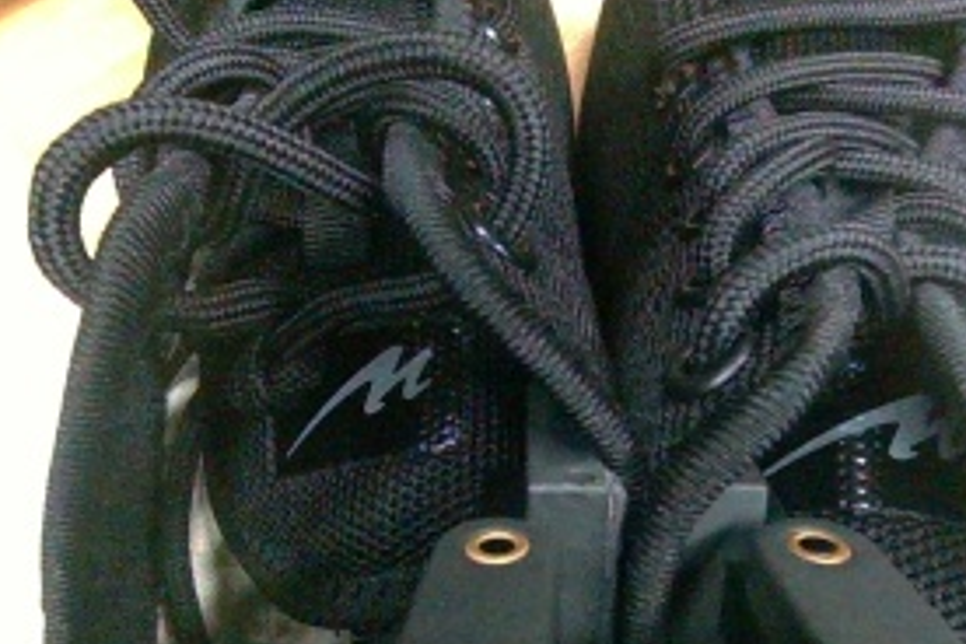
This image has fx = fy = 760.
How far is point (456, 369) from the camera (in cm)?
9.7
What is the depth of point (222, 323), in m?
0.094
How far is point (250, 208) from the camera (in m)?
0.093
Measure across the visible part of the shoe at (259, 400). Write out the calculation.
Actual size ≈ 6.0 cm
Edge pixels: (64, 400), (610, 400)
Size in the image = 610 − 64 = 546 px
